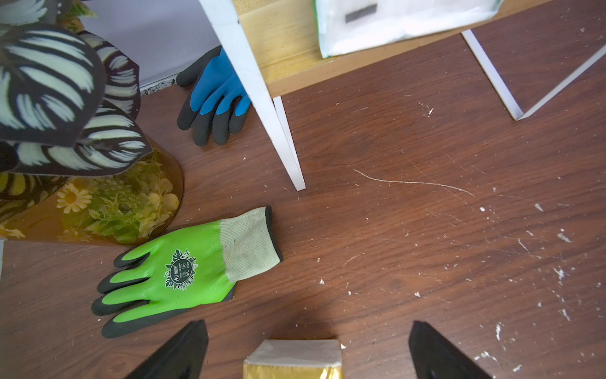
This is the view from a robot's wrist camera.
The camera is separated from the surface at (501, 243) by 0.234 m.
From where the picture was taken, the surface at (62, 34) is about 0.089 m away.
The z-distance from the camera to the surface at (544, 182) is 0.244 m.
The photo places the surface at (399, 37) at a depth of 0.112 m.
The surface at (164, 254) has a depth from the camera of 0.263 m.
